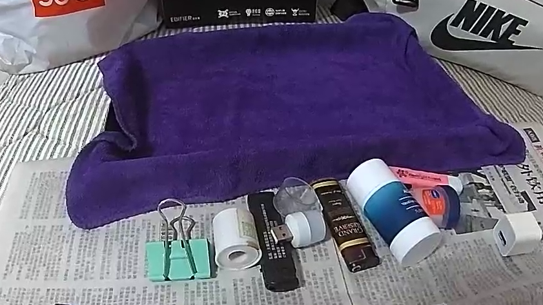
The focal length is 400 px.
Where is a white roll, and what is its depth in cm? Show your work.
Pixel: (234, 240)
Opposite edges: (232, 207), (239, 270)
Span in pixels = sqrt((239 - 232)^2 + (270 - 207)^2) = 63 px
True span: about 4.2 cm
Distance from the camera = focal length * true span / span in pixels = 400 * 4.2 / 63 = 26.7 cm
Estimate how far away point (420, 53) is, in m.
0.394
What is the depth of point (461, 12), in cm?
38.6
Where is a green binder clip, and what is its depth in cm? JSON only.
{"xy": [179, 256], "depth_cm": 25.3}
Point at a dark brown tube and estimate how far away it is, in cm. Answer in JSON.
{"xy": [346, 231], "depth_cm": 26.7}
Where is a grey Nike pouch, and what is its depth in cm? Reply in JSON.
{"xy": [489, 4], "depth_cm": 36.6}
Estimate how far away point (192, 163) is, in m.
0.279
